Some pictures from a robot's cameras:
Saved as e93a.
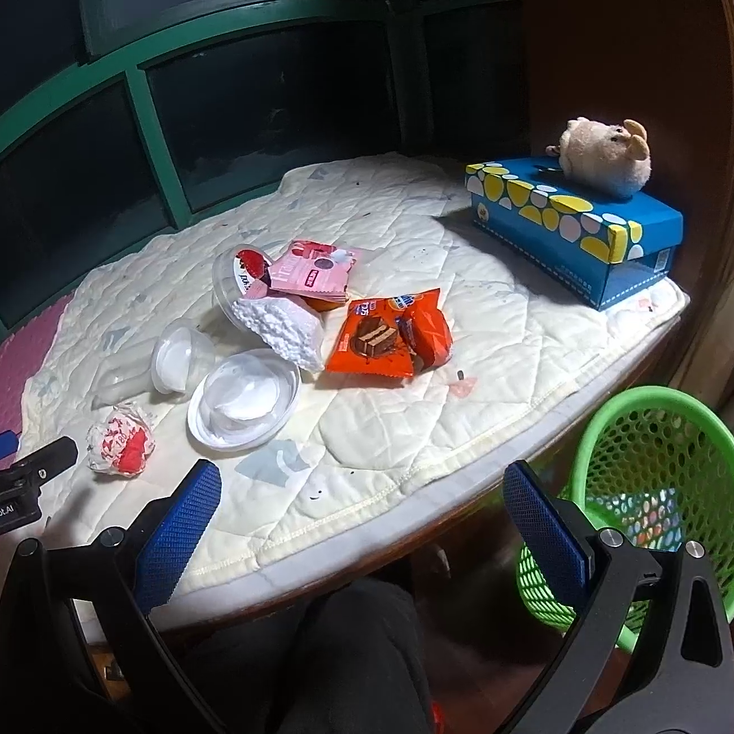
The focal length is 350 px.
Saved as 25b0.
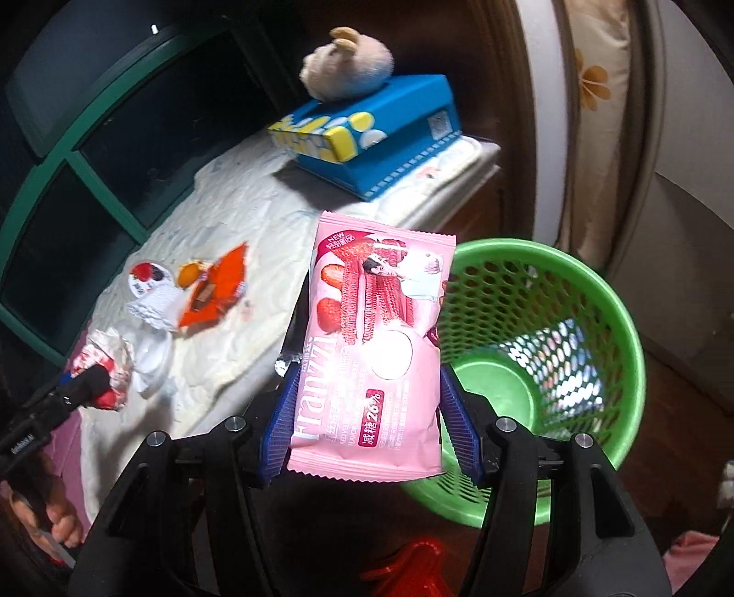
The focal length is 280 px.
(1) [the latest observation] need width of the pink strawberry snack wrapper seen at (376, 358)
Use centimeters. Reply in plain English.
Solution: Around 5.5 centimeters across.
